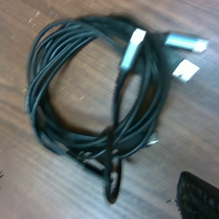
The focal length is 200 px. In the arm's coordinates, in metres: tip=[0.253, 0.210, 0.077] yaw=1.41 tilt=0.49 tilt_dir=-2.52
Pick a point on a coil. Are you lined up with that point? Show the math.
Coil: pixel (78, 91)
Spot straight below the gripper: (118, 146)
Offset right in the picture ≈ -0.046 m
Offset up in the picture ≈ 0.043 m
Picture right, in the arm's axes = (cos(yaw), sin(yaw)) = (cos(1.41), sin(1.41)) = (0.160, 0.987)
Picture up, in the arm's axes = (-sin(yaw), cos(yaw)) = (-0.987, 0.160)
Move = offset right × picture right + offset up × picture up = -0.046 × (0.160, 0.987) + 0.043 × (-0.987, 0.160) = (-0.050, -0.039) m
Target = tip + move = (0.253, 0.210) + (-0.050, -0.039) = (0.203, 0.171) m
Distance to move = √((-0.050)² + (-0.039)²) = 0.063 m
Lined up (within 0.02 m)? 0.063 ≥ 0.02, so no
